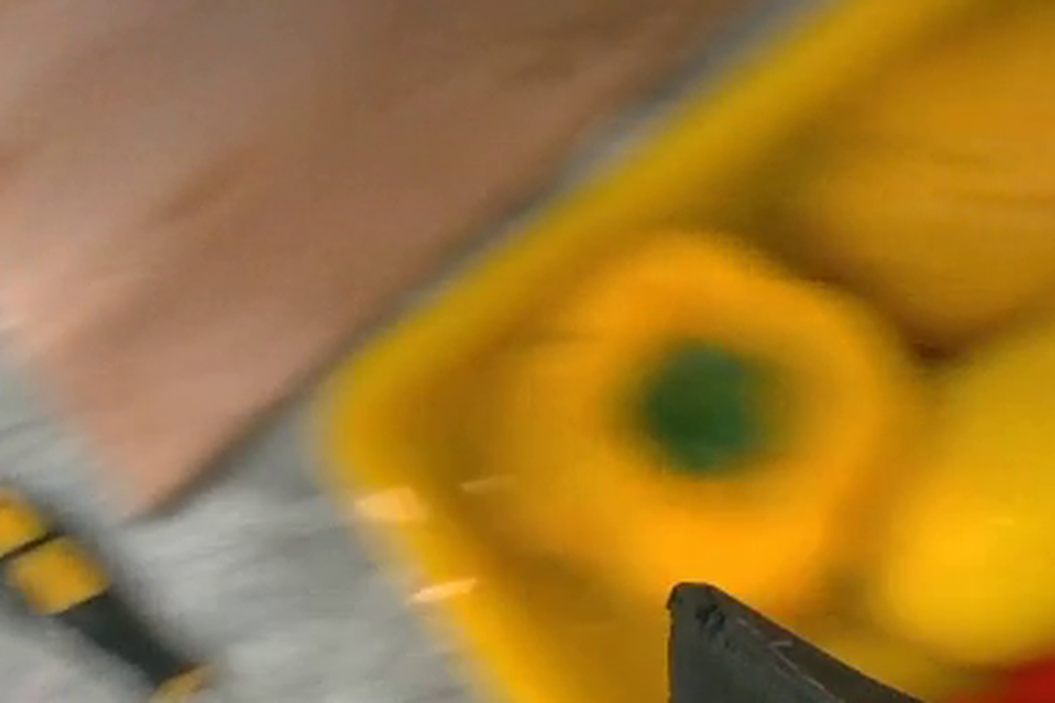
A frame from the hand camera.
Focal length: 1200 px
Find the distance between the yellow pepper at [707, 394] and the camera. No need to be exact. About 22 cm from the camera.
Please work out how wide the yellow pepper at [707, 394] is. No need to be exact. It's about 7 cm across.
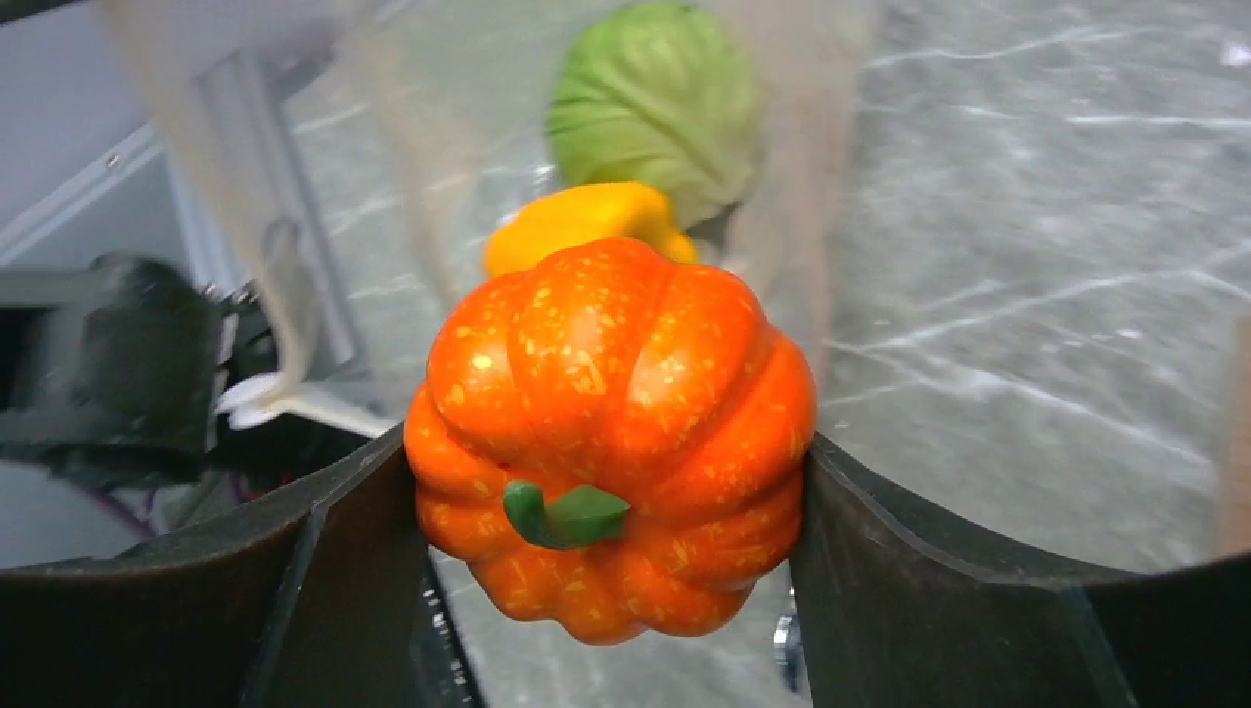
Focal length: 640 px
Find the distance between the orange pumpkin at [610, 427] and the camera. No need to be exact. About 10 cm from the camera.
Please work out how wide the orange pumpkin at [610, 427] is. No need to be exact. It's about 7 cm across.
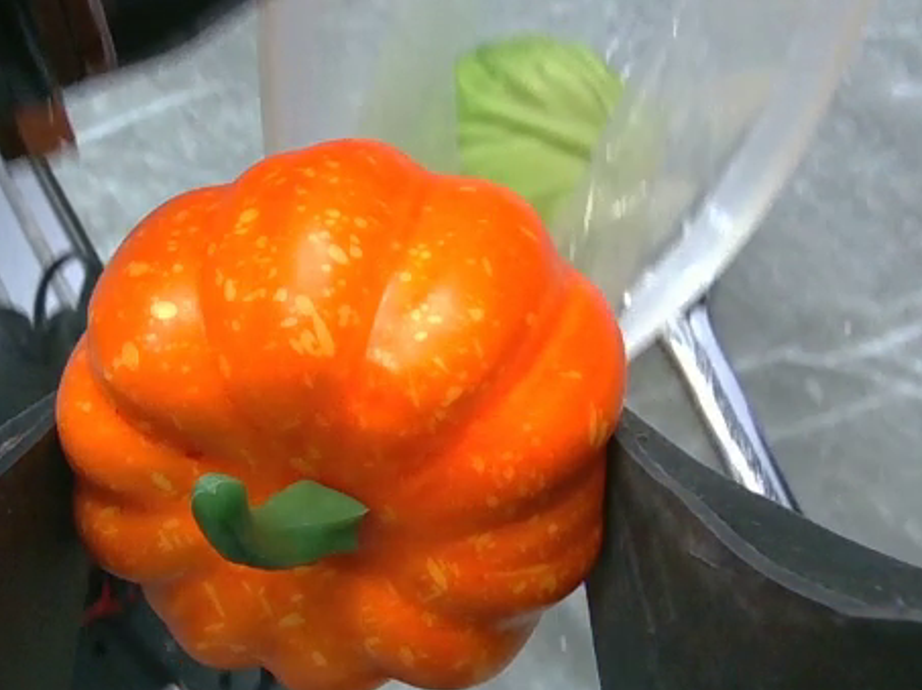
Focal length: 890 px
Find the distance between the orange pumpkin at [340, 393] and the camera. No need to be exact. About 10 cm from the camera.
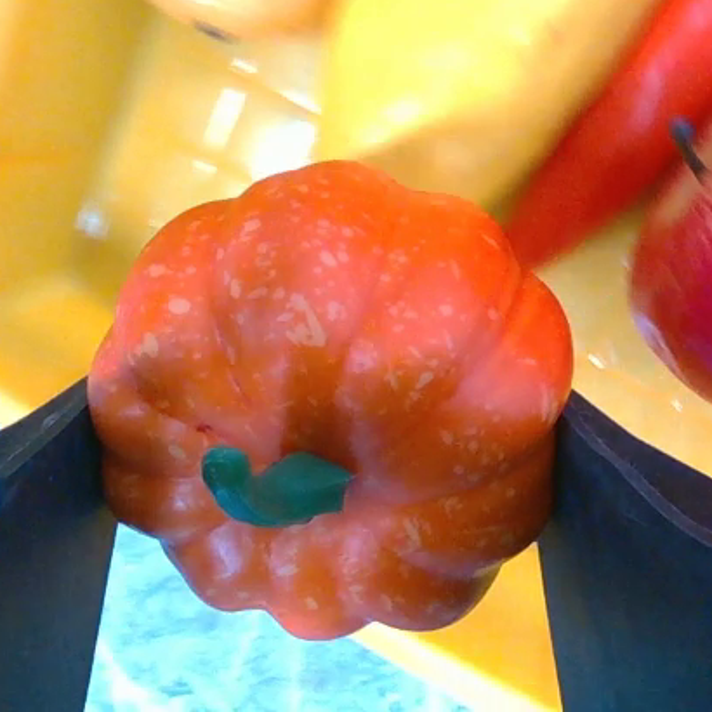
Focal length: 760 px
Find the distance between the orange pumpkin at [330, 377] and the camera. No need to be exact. About 10 cm from the camera.
